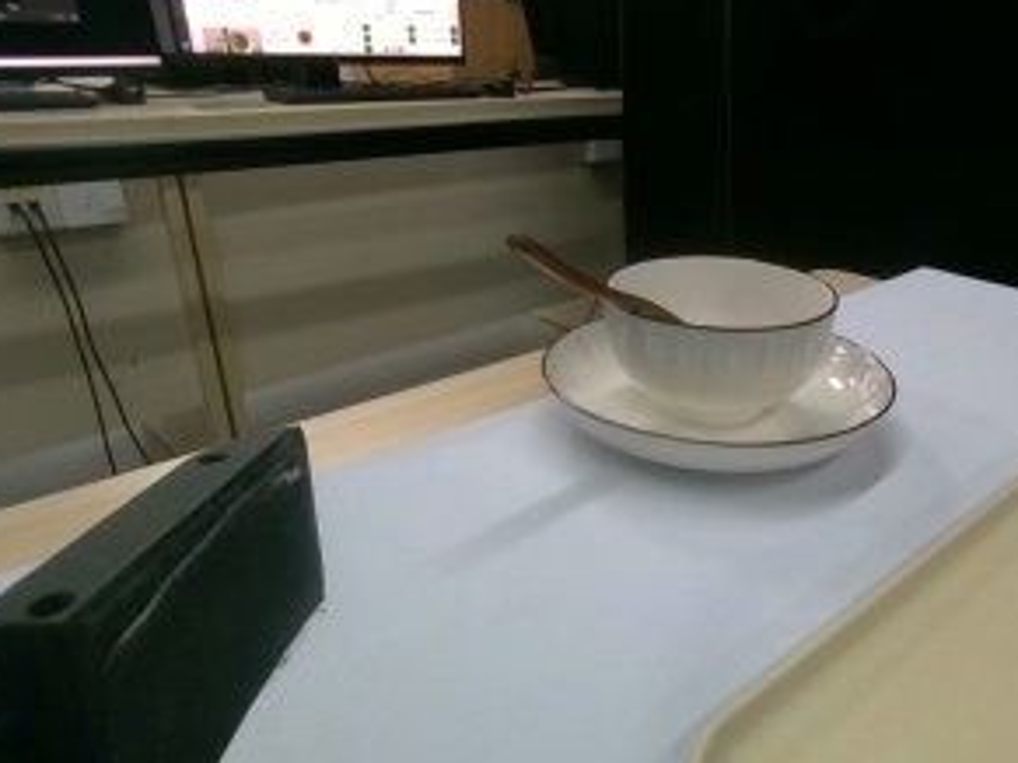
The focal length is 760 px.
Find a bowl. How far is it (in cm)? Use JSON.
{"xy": [718, 365], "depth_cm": 33.7}
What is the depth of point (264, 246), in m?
1.381
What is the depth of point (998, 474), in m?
0.365
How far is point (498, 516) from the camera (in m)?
0.323
